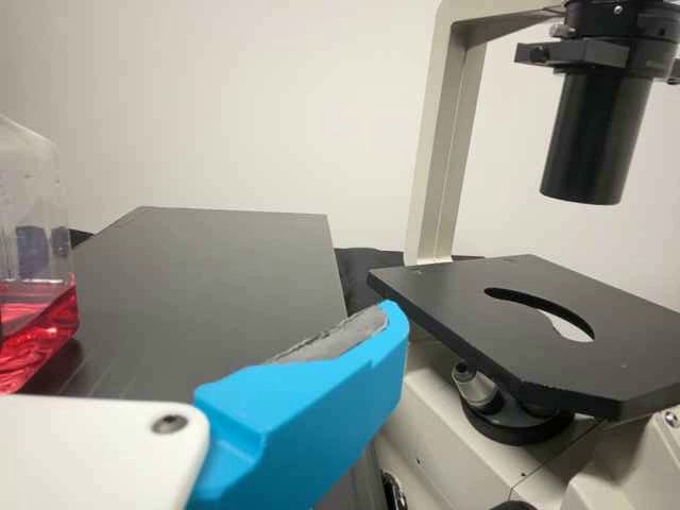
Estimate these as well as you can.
(1) How far from the camera would you say the point at (231, 72) is? I need it in centimetres.
Solution: 94.1
(2) Any idea how far the point at (471, 283) is from the point at (476, 147)? I need it in centimetres.
Solution: 73.1
(3) What distance is there between the point at (176, 202) and the flask at (27, 299)? I need it in centimetres.
Solution: 83.3
